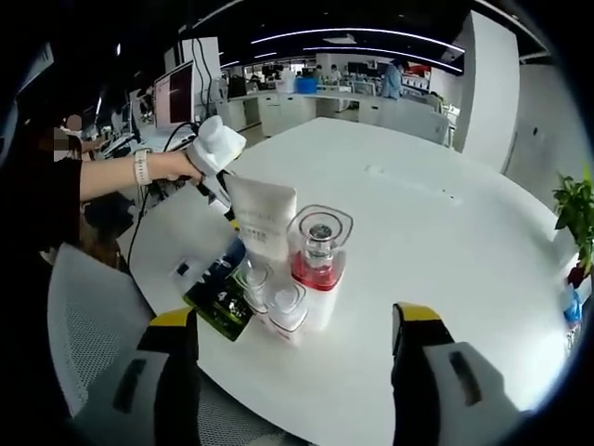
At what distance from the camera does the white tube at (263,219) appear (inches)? 5.4in
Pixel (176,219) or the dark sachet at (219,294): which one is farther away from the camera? Pixel (176,219)
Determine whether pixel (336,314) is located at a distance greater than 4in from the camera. Yep
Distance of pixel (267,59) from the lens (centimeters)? 399.3cm
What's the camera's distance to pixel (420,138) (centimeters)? 78.6cm
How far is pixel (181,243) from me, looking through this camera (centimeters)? 33.8cm
